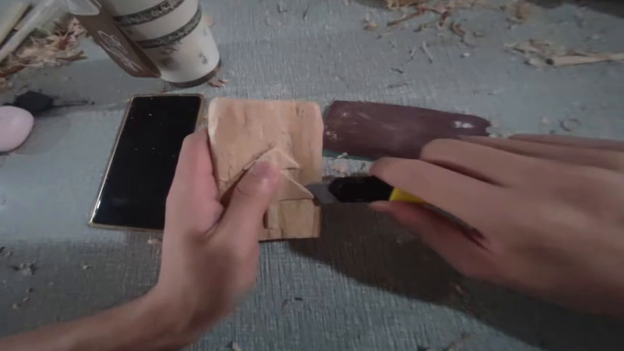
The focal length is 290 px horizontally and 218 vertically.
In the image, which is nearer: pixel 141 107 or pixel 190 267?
pixel 190 267

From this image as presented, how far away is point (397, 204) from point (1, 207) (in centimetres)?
34.0

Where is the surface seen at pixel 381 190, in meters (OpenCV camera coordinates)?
(0.038, 0.011, 0.179)

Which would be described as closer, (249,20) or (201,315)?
(201,315)

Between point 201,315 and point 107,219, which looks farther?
point 107,219

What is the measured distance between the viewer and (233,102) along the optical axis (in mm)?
153

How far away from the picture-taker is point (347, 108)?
248mm

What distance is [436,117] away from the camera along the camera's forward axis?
244 mm

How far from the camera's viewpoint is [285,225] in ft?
0.613

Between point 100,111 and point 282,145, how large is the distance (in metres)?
0.220

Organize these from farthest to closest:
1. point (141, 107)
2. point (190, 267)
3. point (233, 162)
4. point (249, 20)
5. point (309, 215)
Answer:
1. point (249, 20)
2. point (141, 107)
3. point (309, 215)
4. point (233, 162)
5. point (190, 267)

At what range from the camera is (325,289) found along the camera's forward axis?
0.694ft

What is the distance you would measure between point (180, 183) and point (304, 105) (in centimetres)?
9.4

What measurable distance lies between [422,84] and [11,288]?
41.4cm

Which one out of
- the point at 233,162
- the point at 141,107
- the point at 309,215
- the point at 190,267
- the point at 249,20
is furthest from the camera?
the point at 249,20

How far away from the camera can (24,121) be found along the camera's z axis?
9.13 inches

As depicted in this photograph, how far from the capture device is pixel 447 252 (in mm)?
168

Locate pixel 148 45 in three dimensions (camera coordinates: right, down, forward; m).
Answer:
(-0.120, -0.128, 0.187)

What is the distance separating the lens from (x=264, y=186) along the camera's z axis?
0.159 m

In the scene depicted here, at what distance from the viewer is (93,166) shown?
9.31 inches

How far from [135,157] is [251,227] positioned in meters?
0.155

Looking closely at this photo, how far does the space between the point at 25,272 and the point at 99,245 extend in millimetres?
72

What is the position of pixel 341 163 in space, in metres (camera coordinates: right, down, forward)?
(0.022, -0.013, 0.238)
